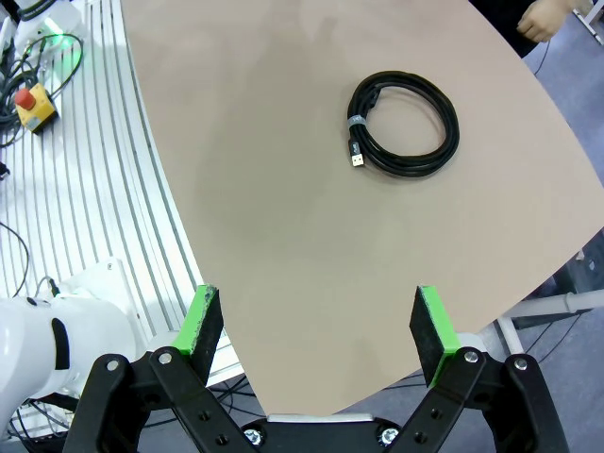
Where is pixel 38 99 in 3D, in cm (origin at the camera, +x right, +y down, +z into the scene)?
(-55.0, -28.1, 51.1)

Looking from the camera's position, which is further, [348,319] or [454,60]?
[454,60]

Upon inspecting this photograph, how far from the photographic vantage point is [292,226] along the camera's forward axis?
372 millimetres

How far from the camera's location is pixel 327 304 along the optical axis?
354 millimetres

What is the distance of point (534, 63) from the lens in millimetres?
1572

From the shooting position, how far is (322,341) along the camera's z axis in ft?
1.132

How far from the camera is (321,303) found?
354 mm

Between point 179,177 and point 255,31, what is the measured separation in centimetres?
25.2

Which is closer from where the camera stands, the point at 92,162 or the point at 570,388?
the point at 92,162

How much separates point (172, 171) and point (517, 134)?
1.553 ft

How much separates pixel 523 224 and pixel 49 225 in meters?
0.772

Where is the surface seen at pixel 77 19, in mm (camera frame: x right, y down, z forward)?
(-595, -569, 622)

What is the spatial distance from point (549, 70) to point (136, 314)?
7.970ft

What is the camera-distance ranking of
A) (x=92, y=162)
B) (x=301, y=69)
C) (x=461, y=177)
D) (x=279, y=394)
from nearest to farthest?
1. (x=279, y=394)
2. (x=461, y=177)
3. (x=301, y=69)
4. (x=92, y=162)

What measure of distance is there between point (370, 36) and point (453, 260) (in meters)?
0.341

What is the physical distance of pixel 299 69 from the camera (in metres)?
0.422

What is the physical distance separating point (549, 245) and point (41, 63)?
110.8cm

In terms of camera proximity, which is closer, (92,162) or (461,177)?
(461,177)

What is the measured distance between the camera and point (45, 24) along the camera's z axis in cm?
53.5

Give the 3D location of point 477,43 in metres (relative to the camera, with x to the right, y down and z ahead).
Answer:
(0.287, -0.317, 0.450)

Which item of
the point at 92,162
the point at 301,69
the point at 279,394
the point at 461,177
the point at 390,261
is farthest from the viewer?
the point at 92,162

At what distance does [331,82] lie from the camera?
41.8 cm

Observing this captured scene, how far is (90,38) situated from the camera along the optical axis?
622 millimetres
